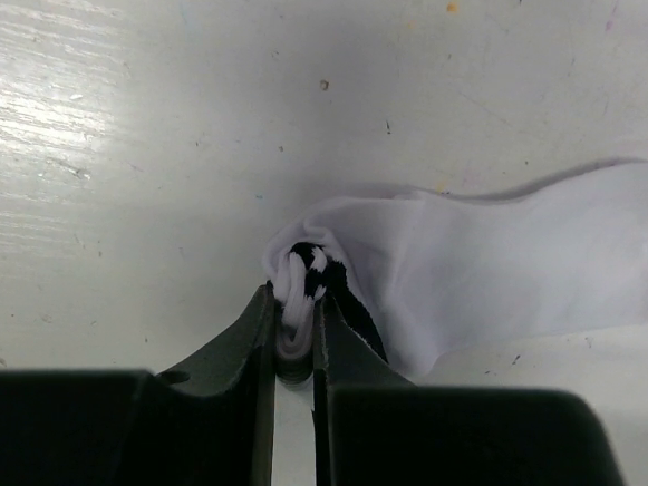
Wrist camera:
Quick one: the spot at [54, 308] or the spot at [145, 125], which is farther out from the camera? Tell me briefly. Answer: The more distant is the spot at [54, 308].
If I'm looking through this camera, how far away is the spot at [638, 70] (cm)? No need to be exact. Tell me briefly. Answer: That's 15 centimeters.
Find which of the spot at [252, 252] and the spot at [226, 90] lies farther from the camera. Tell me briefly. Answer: I think the spot at [252, 252].
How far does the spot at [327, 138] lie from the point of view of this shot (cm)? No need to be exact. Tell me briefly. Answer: About 14 centimeters from the camera.
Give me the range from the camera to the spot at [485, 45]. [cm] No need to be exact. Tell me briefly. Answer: Approximately 14 centimeters.
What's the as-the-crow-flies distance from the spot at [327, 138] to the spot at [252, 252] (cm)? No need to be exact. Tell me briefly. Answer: I get 5 centimeters.
